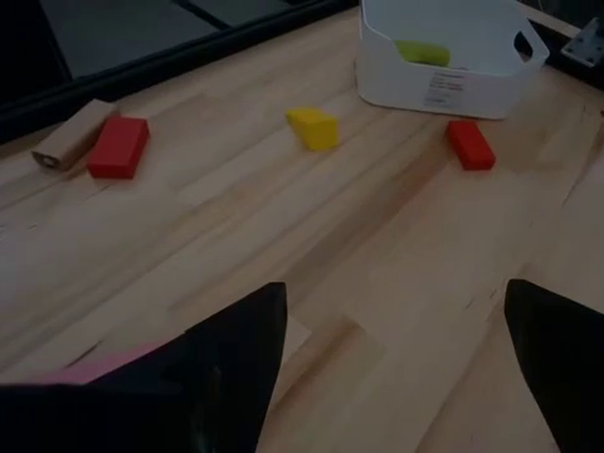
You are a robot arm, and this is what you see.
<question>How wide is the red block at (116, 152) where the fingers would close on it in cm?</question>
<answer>Approx. 3.5 cm.</answer>
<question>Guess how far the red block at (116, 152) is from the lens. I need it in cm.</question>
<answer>Approx. 32.2 cm.</answer>
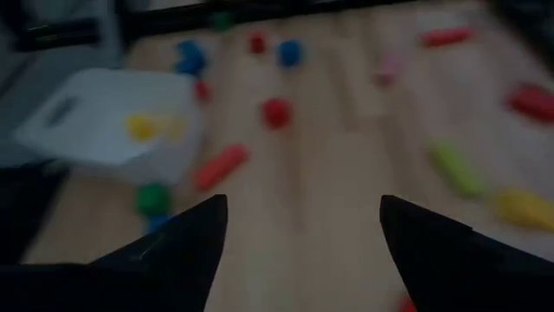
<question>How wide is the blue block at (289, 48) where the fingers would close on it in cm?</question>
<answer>Approx. 4.0 cm.</answer>
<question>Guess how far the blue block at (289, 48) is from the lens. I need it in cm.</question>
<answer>Approx. 47.1 cm.</answer>
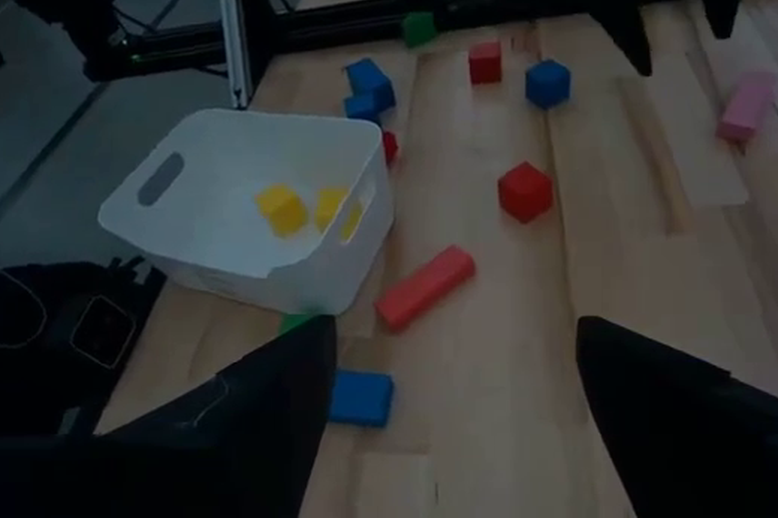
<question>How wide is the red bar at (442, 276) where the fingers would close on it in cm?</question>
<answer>Approx. 2.6 cm.</answer>
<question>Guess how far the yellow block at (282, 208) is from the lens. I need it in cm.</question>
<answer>Approx. 40.4 cm.</answer>
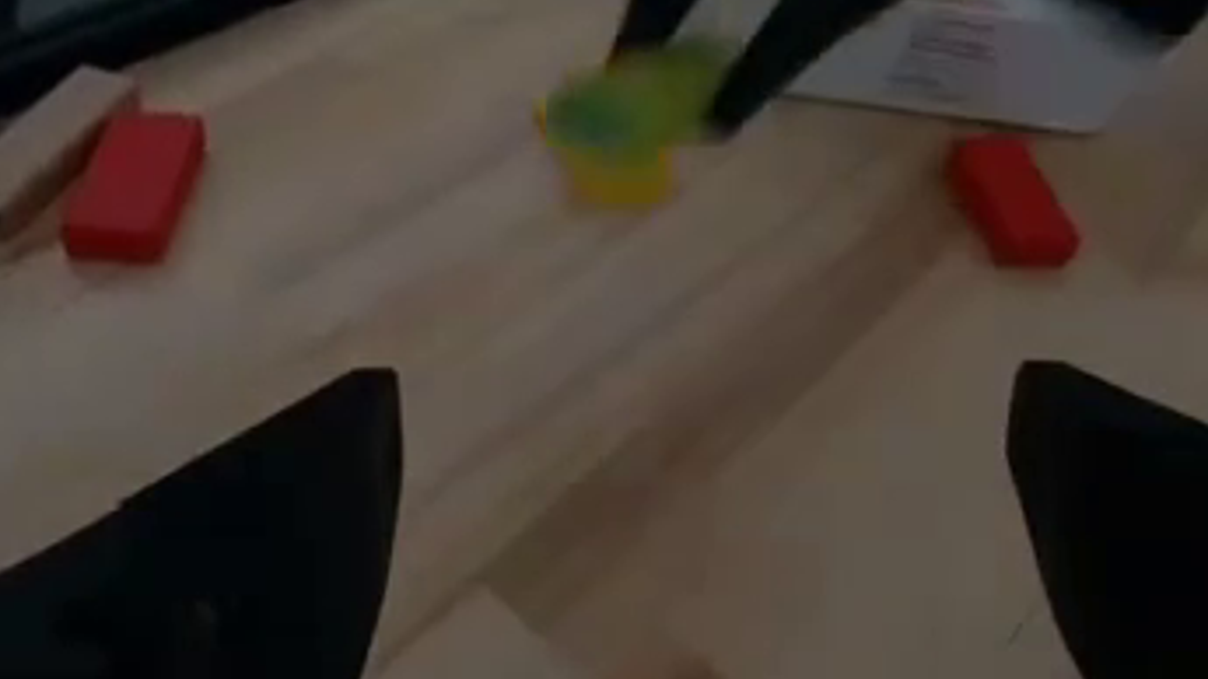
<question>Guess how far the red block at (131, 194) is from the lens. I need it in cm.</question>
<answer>Approx. 36.9 cm.</answer>
